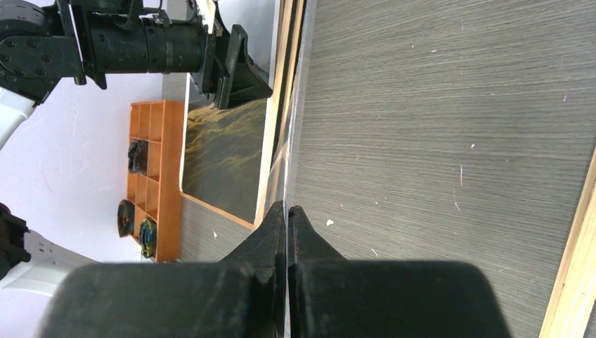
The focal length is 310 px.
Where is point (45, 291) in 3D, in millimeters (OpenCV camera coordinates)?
(-337, 160, 407)

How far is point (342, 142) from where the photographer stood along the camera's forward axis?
0.339 meters

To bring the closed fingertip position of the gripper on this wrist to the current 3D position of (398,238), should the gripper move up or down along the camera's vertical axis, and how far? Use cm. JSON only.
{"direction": "down", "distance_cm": 4.4}

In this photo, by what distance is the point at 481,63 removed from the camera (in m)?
0.238

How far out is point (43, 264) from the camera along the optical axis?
389 millimetres

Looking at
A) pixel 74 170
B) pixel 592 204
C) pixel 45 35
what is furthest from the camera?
pixel 74 170

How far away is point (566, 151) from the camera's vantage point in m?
0.200

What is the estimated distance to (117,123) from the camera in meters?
0.784

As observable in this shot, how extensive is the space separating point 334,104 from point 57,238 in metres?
0.770

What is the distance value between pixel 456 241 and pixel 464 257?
14 millimetres

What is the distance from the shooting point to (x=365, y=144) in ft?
1.039

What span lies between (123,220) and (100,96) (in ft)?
1.031

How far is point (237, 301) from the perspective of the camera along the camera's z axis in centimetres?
3.4

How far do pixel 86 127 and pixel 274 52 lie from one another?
0.580 meters

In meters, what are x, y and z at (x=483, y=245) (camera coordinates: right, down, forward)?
(0.148, 0.057, 0.236)

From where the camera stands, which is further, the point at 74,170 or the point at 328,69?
the point at 74,170

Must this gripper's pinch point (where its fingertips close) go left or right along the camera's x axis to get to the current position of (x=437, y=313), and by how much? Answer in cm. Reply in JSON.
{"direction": "right", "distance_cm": 1.8}

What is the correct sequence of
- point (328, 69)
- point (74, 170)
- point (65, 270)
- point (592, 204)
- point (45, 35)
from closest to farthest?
1. point (592, 204)
2. point (45, 35)
3. point (328, 69)
4. point (65, 270)
5. point (74, 170)

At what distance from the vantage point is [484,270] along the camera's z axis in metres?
0.235

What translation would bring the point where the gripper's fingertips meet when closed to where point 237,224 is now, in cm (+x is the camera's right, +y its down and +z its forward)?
(-8.9, 6.6, 34.7)

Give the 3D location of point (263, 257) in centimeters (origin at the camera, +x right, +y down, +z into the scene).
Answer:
(-0.8, 2.3, 8.1)

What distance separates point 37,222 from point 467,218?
34.30 inches

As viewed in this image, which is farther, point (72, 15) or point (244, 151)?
point (244, 151)

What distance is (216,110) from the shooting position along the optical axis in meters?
0.546

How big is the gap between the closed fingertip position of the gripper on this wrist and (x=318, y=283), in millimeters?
116

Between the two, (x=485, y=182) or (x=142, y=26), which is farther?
(x=142, y=26)

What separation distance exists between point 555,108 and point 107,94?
865 millimetres
